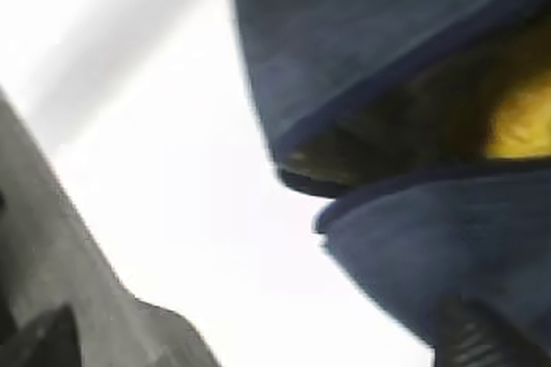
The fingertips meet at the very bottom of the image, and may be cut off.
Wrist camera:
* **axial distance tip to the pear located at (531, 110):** 160 millimeters
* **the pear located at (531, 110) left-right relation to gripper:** Right
